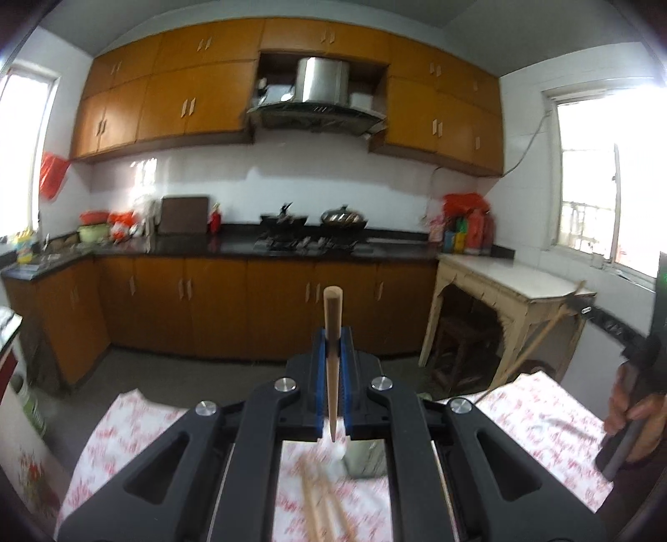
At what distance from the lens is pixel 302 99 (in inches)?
54.64

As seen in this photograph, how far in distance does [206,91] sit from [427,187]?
1.879 metres

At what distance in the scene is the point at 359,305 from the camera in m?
1.557

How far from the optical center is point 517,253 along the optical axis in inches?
64.38

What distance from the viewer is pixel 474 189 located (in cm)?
209.6

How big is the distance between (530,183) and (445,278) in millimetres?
1104

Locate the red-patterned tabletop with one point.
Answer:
(538, 413)

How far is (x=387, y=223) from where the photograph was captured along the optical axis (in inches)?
80.24

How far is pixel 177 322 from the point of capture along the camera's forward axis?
1378mm

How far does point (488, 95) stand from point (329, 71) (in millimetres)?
1383

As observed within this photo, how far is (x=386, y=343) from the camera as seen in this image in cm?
168.2

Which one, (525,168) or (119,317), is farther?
(525,168)

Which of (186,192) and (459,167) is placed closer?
(186,192)

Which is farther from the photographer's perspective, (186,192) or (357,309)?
(186,192)

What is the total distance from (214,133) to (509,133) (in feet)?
7.496

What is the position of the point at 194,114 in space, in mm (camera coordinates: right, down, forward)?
(-882, -1006, 1236)

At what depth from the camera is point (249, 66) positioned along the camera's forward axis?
1203 millimetres

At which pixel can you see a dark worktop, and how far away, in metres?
(234, 246), 1.451 metres

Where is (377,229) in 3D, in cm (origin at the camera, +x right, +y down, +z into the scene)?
(35.9, -34.0, 203.2)
